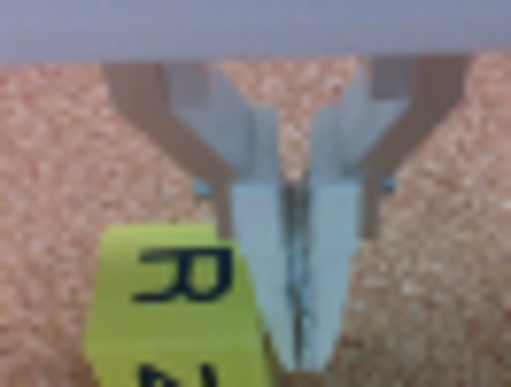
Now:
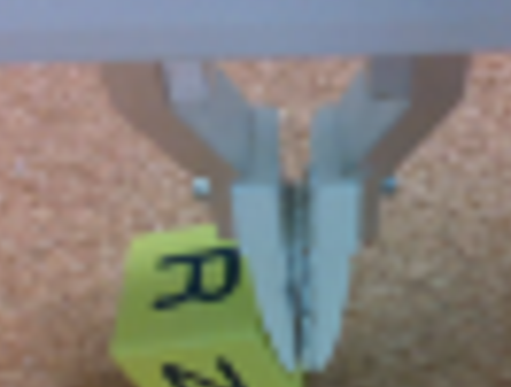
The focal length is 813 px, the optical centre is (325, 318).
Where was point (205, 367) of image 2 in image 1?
moved
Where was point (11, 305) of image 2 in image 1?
out of view
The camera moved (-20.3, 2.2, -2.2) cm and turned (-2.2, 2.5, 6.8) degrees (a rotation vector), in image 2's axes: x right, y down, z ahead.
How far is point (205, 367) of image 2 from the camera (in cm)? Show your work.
Same point in image 1: it moved, so can't triangulate
Estimated depth ≈ 18.6 cm
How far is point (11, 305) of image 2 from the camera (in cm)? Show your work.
Same point in image 1: out of view, so can't triangulate
Estimated depth ≈ 22.7 cm
